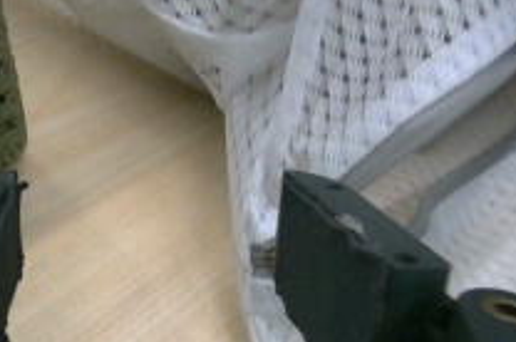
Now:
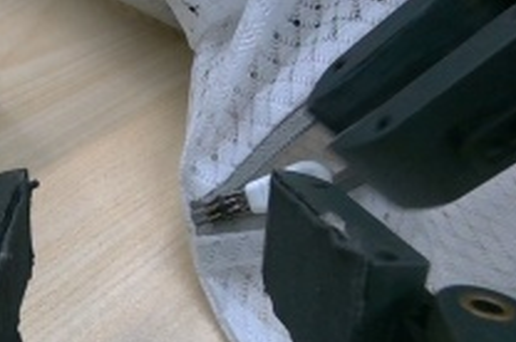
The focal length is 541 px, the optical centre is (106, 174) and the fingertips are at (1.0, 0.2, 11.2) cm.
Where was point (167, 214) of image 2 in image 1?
[188, 259]
